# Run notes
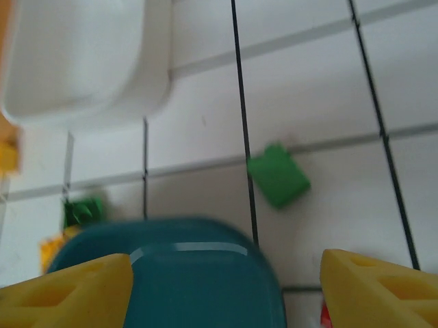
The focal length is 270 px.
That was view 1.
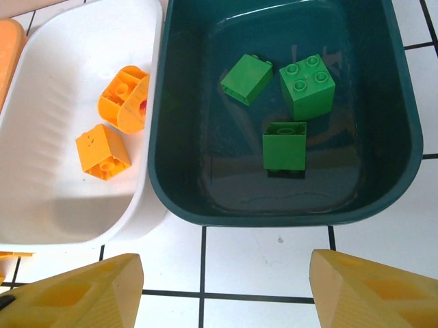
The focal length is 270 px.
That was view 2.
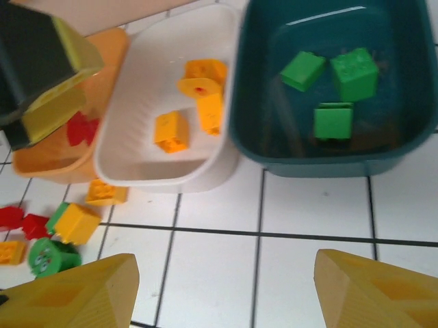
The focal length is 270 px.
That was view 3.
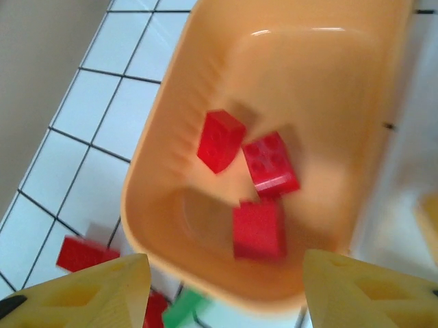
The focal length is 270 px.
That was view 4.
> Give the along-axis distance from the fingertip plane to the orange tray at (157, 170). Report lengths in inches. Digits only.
5.4
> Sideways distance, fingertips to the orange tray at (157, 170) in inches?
left: 2.2
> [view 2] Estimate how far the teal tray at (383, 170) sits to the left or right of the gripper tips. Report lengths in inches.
right: 4.1
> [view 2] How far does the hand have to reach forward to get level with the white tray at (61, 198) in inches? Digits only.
6.6
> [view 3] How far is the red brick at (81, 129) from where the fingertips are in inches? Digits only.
15.8
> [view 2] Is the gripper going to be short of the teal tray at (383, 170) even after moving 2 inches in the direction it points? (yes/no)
yes
